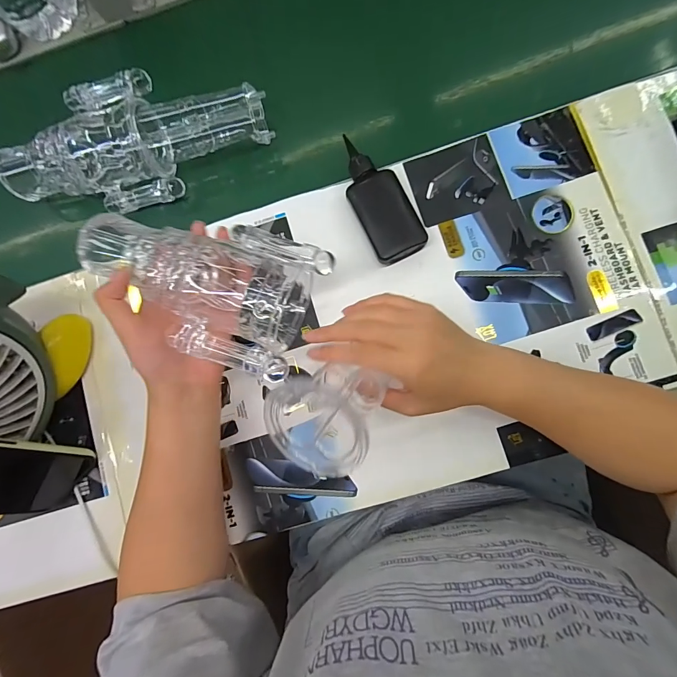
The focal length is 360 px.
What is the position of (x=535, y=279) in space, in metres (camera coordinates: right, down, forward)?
(0.202, -0.061, 0.364)

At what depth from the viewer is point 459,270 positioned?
371 millimetres

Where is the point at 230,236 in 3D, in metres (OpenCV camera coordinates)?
(-0.094, -0.089, 0.317)

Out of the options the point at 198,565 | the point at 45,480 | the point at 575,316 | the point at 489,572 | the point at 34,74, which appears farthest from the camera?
the point at 34,74

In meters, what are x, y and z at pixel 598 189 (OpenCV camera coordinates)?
(0.269, -0.154, 0.366)

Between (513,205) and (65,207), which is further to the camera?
(65,207)

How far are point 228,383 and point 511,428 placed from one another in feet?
0.96

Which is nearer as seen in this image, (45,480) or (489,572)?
(489,572)

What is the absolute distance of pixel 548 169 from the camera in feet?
1.23

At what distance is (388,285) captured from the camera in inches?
15.06

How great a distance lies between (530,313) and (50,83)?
2.266 ft

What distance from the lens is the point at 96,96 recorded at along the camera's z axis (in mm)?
396

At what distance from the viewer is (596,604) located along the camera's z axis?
8.96 inches

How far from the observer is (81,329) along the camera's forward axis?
0.40 meters

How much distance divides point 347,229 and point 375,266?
0.05 m

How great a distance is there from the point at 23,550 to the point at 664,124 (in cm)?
91.7

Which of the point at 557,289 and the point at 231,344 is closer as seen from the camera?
the point at 231,344

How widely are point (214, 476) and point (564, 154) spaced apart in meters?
0.47

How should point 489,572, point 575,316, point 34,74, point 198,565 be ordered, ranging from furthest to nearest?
1. point 34,74
2. point 575,316
3. point 198,565
4. point 489,572

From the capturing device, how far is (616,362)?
348 mm

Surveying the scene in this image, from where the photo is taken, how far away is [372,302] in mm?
295

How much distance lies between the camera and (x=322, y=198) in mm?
393

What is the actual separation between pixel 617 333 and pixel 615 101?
0.790ft
